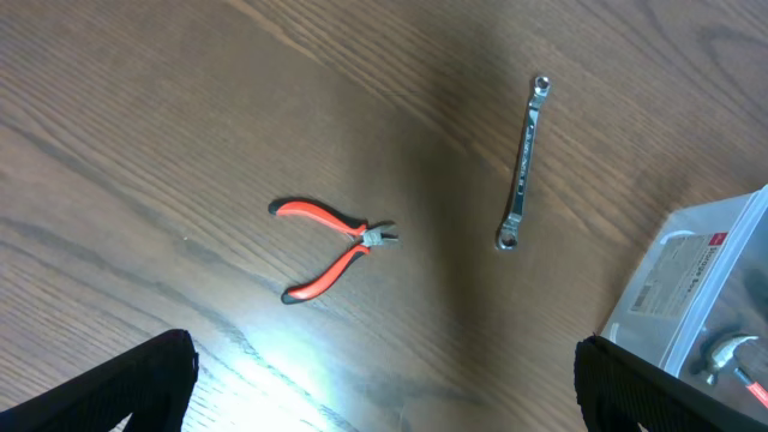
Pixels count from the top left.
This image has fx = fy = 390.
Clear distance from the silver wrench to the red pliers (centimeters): 9.1
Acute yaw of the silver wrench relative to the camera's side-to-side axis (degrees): 75
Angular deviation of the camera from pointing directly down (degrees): 9
